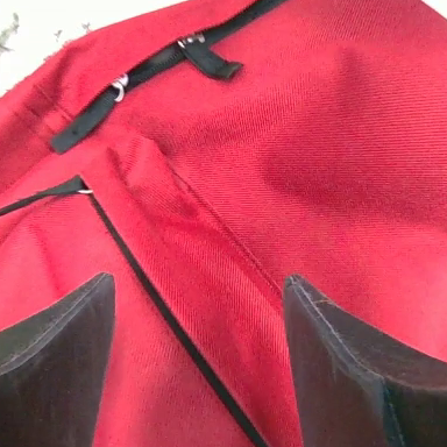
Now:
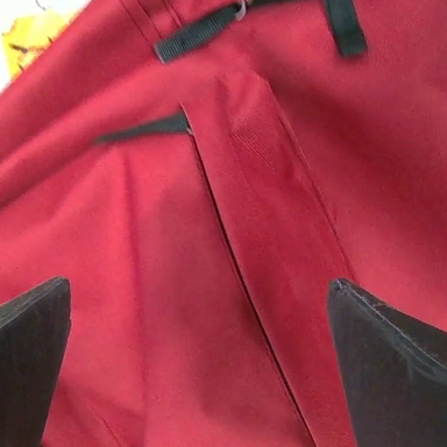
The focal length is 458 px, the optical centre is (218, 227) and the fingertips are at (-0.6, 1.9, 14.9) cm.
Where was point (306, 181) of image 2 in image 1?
[215, 222]
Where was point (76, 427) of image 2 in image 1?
out of view
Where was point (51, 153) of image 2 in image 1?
out of view
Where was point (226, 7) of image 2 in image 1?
[106, 92]
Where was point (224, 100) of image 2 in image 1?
[117, 163]
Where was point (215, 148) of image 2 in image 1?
[121, 207]
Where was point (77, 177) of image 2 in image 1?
out of view
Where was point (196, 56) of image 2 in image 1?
[87, 140]
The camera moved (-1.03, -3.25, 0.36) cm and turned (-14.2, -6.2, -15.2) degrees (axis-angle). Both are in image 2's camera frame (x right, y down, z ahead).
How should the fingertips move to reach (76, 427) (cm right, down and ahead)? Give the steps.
Match in image 1: out of view, so can't triangulate
Depth ~ 27.7 cm
Right of the camera ~ -8.7 cm
Down from the camera ~ 12.2 cm
Offset = (right, down, depth) - fingertips = (-8.7, 12.2, 27.7) - (-0.6, 1.9, 14.9) = (-8.1, 10.3, 12.8) cm
If I closed now, would that point be between the fingertips? no
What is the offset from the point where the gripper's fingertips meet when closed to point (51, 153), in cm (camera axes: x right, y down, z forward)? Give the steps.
Match in image 1: out of view, so can't triangulate
Depth ~ 22.2 cm
Right of the camera = (x - centre x) * depth / focal length = (51 - 218) * 22.2 / 458 = -8.1 cm
Down from the camera = (y - centre y) * depth / focal length = (153 - 227) * 22.2 / 458 = -3.6 cm
Offset = (right, down, depth) - fingertips = (-8.1, -3.6, 22.2) - (-0.6, 1.9, 14.9) = (-7.5, -5.5, 7.3) cm
If I closed now, would that point be between the fingertips? no
